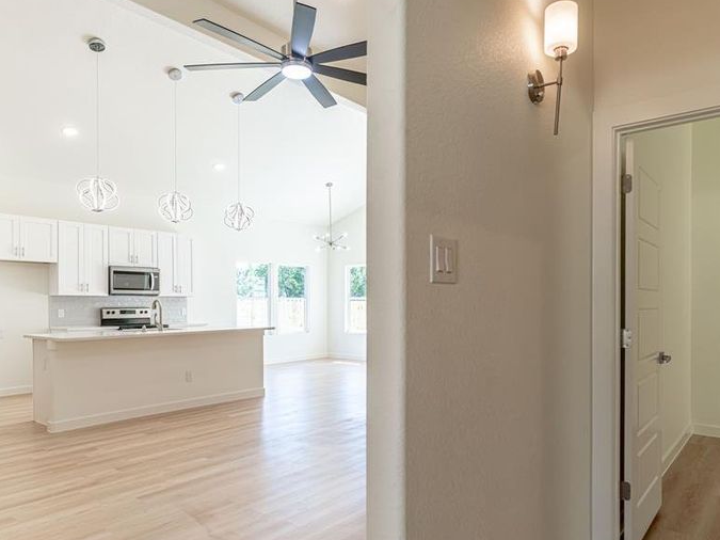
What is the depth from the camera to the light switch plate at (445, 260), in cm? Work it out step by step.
Edge pixels: (443, 237), (442, 284)
True span across the view ≈ 12.8 cm
Span in pixels = √((443 - 442)² + (284 - 237)²) = 47 px
Focal length ≈ 490 px
Distance = focal length × true span / span in pixels = 490 × 12.8 / 47 = 133.4 cm
